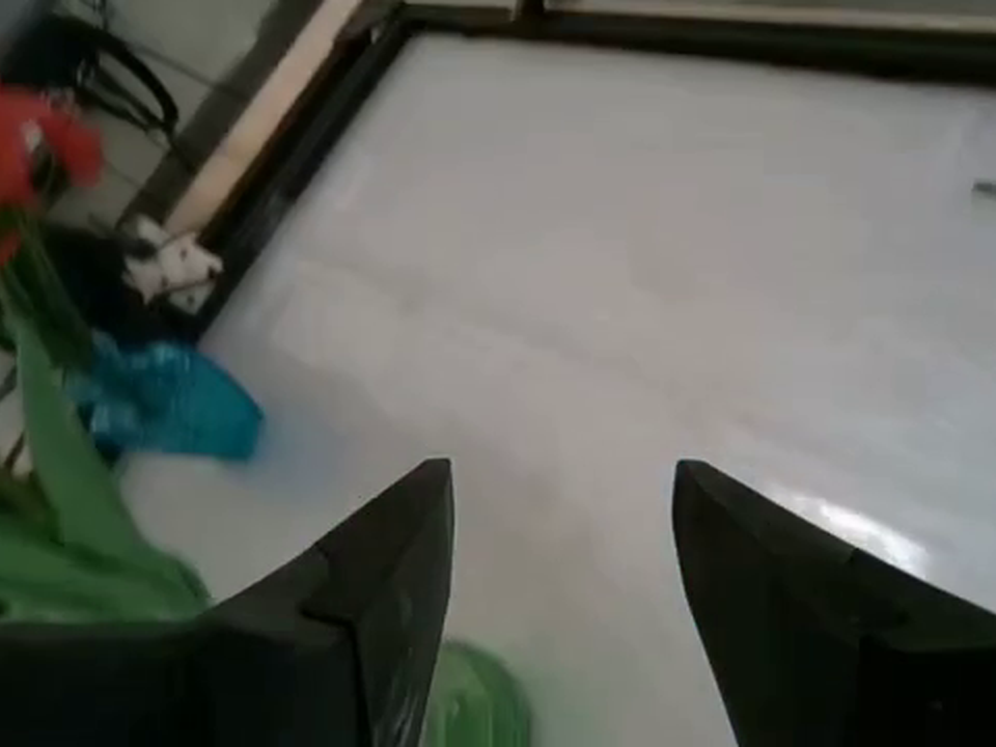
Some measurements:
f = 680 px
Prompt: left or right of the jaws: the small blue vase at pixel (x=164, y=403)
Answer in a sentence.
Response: Compared with the jaws, the small blue vase at pixel (x=164, y=403) is off to the left.

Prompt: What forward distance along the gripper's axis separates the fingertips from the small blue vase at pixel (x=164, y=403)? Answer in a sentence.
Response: To be level with the small blue vase at pixel (x=164, y=403), the gripper must still advance 31.3 centimeters.

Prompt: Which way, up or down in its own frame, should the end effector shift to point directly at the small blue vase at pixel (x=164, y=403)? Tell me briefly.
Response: Go down.

